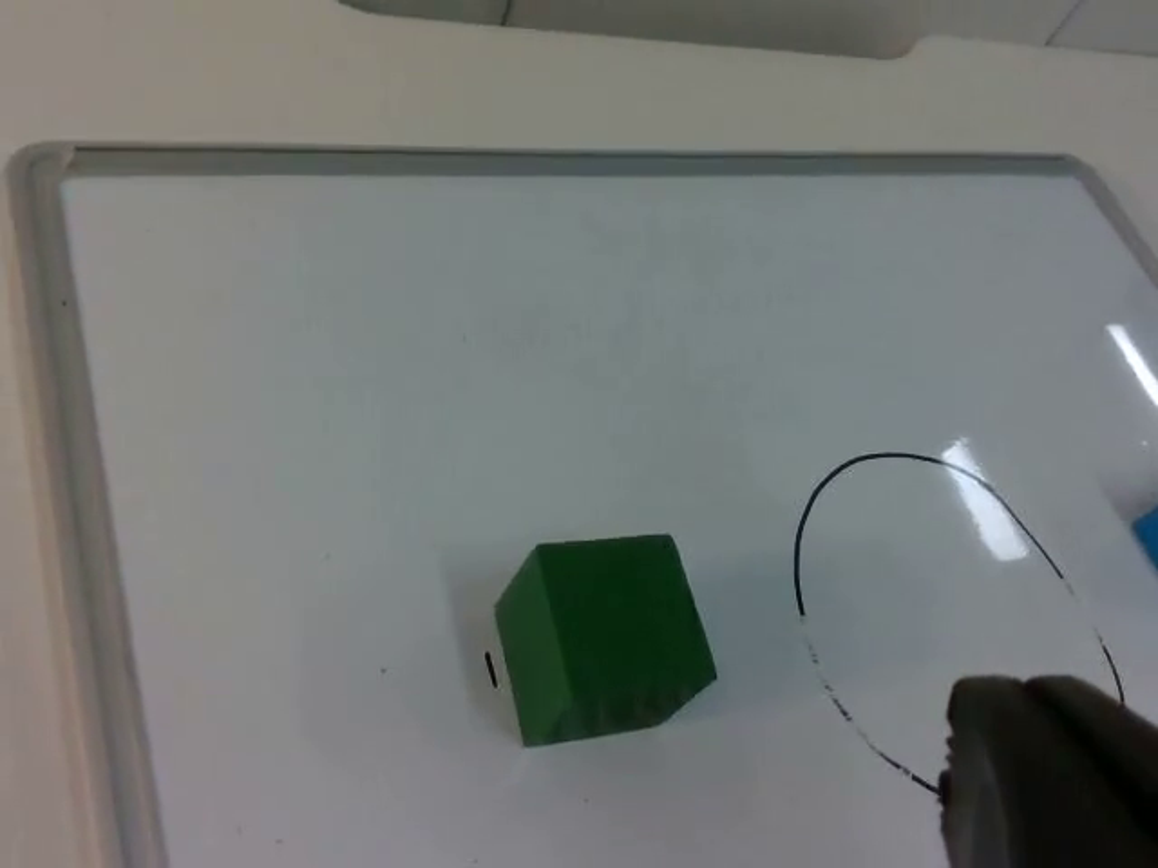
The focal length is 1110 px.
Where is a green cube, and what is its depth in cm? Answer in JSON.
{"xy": [607, 637], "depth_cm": 33.1}
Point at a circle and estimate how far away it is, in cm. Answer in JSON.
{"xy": [869, 595], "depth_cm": 44.7}
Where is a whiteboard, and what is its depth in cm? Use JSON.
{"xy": [360, 360], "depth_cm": 42.7}
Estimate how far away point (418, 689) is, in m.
0.364
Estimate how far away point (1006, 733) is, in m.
0.103
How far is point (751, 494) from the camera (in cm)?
45.5
